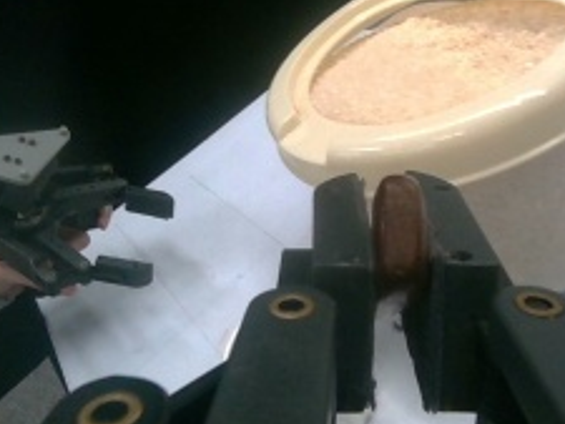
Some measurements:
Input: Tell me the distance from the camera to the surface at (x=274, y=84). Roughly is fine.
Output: 0.31 metres
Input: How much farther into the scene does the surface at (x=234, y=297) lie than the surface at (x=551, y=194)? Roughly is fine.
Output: 0.21 metres
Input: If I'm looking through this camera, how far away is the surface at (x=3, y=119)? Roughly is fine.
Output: 1.10 metres
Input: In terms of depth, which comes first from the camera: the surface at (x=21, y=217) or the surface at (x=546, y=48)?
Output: the surface at (x=546, y=48)
